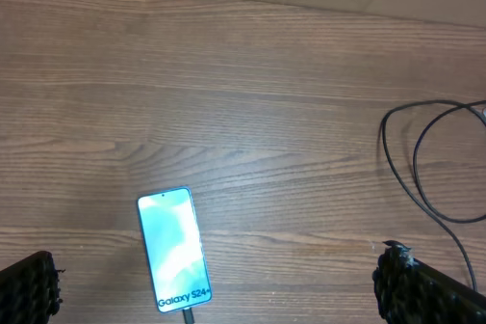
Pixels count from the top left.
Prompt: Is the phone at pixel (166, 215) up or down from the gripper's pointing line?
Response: In gripper coordinates, the vertical direction toward the phone at pixel (166, 215) is down.

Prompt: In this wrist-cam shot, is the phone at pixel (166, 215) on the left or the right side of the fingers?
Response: Relative to the gripper, the phone at pixel (166, 215) is on the left.

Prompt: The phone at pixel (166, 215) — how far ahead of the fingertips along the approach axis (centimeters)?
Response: Along where the gripper points, the separation between its tips and the phone at pixel (166, 215) is 28.3 centimeters.

